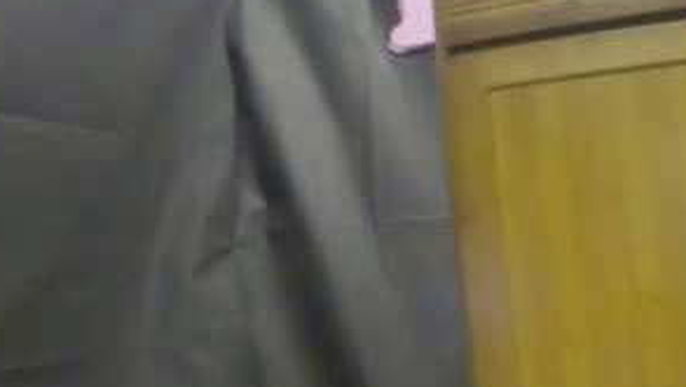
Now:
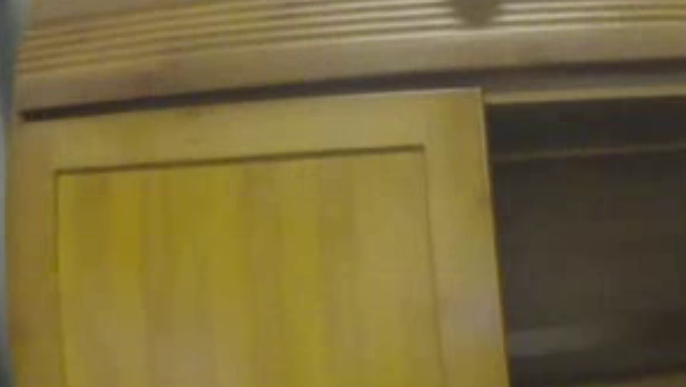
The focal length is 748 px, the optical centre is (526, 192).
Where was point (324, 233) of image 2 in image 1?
out of view
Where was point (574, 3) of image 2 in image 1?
out of view
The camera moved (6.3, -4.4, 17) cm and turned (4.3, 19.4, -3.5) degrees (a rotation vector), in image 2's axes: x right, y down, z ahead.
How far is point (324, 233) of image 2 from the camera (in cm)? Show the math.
Match in image 1: out of view, so can't triangulate
Depth ≈ 41.8 cm
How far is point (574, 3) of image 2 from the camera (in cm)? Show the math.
Match in image 1: out of view, so can't triangulate
Depth ≈ 46.3 cm
